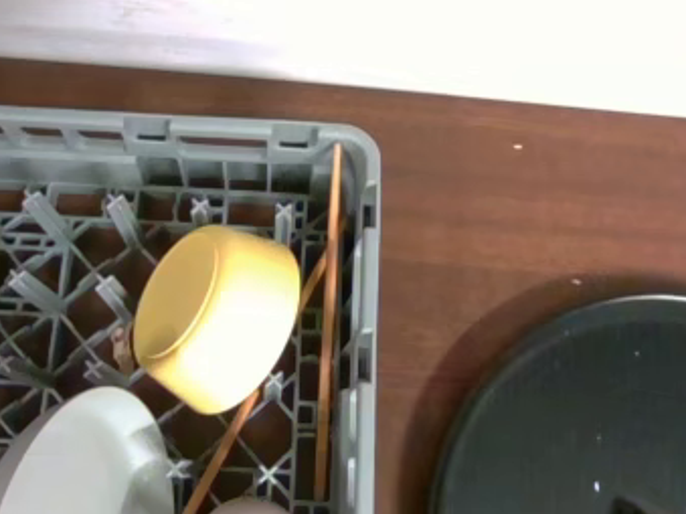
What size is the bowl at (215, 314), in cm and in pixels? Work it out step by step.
True size: about 10.5 cm
Edge pixels: (176, 395), (255, 236)
Size in pixels = sqrt((255 - 176)^2 + (395 - 236)^2) = 178 px
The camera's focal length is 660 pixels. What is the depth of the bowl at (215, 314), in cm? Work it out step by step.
Distance = focal length * true size / size in pixels = 660 * 10.5 / 178 = 38.9 cm
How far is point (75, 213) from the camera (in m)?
0.503
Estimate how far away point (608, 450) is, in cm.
47.1
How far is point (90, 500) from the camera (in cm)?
38.2
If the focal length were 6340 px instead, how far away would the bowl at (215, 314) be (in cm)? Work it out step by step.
Distance = focal length * true size / size in pixels = 6340 * 10.5 / 178 = 374.0 cm
